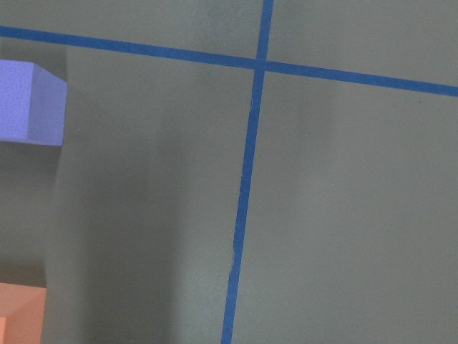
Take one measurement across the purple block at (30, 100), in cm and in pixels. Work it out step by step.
Real size ≈ 6.2 cm
Endpoints: (27, 142), (34, 64)
Size in pixels = √((34 - 27)² + (142 - 64)²) = 78 px
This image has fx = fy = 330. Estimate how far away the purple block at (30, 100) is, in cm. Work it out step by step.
Depth = focal length · real size / size in pixels = 330 · 6.2 / 78 = 26.2 cm
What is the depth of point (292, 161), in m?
0.328
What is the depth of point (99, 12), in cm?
31.9
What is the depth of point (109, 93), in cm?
32.0
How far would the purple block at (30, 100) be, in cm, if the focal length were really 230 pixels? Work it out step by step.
Depth = focal length · real size / size in pixels = 230 · 6.2 / 78 = 18.3 cm
